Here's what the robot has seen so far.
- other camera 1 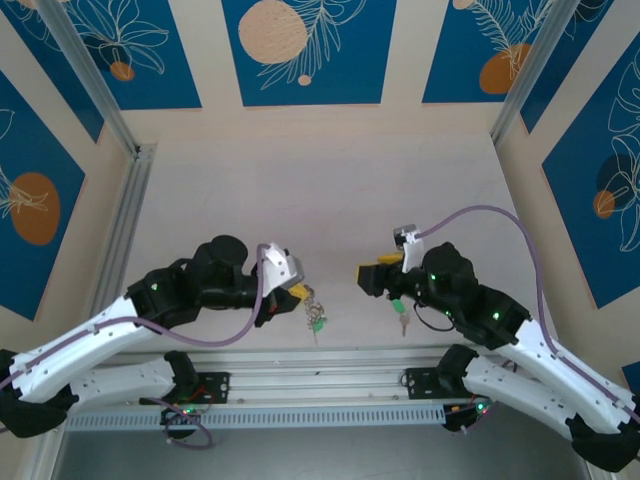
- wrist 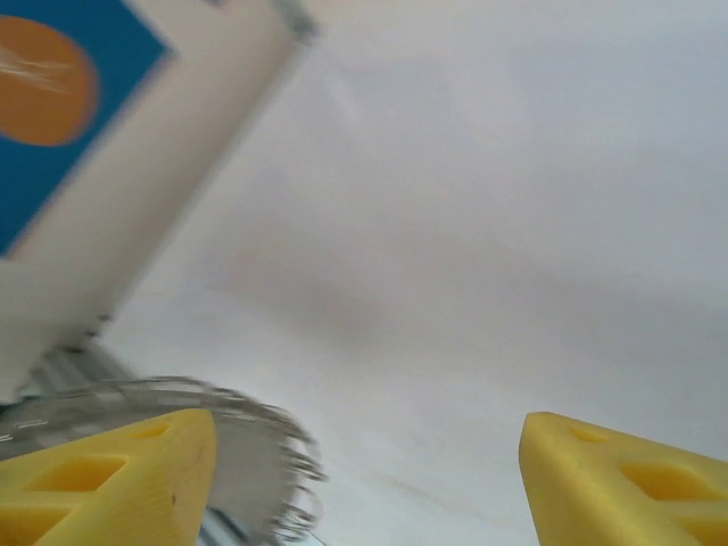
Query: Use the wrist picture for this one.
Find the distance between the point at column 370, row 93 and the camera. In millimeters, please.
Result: Roughly 601 millimeters
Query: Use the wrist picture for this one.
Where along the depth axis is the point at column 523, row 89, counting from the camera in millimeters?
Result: Roughly 466 millimeters
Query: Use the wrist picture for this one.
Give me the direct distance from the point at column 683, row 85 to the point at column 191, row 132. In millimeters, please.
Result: Roughly 710 millimeters
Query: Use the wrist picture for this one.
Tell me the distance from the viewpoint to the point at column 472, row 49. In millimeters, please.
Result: Roughly 541 millimeters
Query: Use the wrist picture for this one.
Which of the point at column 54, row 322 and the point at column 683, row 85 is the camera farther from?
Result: The point at column 54, row 322
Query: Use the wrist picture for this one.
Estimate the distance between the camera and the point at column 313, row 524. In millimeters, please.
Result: Roughly 341 millimeters
